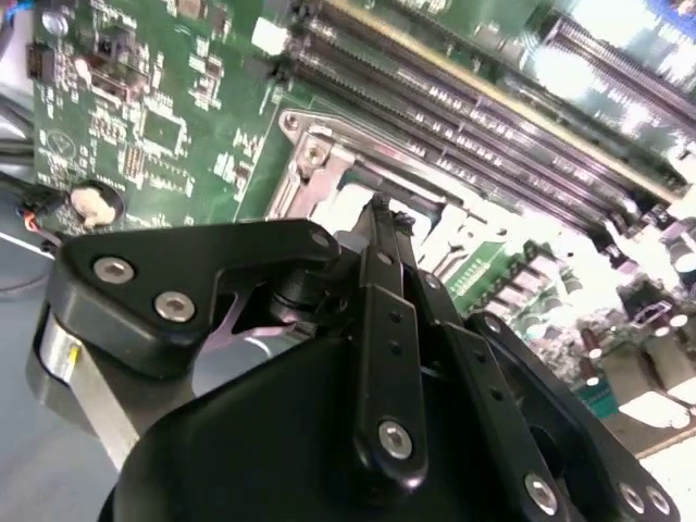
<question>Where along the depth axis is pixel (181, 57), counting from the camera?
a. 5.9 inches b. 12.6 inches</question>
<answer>a</answer>
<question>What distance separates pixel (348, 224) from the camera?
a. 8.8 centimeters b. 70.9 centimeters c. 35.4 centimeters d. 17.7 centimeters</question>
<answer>d</answer>
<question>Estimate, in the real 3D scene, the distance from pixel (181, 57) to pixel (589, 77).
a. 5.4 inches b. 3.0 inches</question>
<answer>a</answer>
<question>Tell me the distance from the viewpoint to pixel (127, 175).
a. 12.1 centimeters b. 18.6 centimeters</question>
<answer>b</answer>
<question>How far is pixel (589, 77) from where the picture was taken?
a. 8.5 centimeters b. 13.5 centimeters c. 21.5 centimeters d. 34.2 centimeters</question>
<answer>b</answer>
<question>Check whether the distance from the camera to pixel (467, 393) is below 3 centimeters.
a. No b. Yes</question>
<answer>a</answer>
